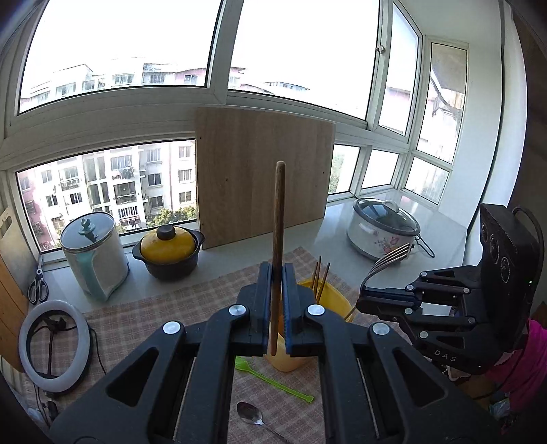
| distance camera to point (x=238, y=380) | 11.5 inches |
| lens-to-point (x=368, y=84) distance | 36.8 inches |
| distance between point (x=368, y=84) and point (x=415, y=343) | 49.2 inches |
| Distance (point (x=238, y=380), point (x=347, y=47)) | 49.9 inches |
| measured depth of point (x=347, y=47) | 28.8 inches |
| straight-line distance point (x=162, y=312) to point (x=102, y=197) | 15.4 inches |
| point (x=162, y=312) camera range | 15.3 inches |
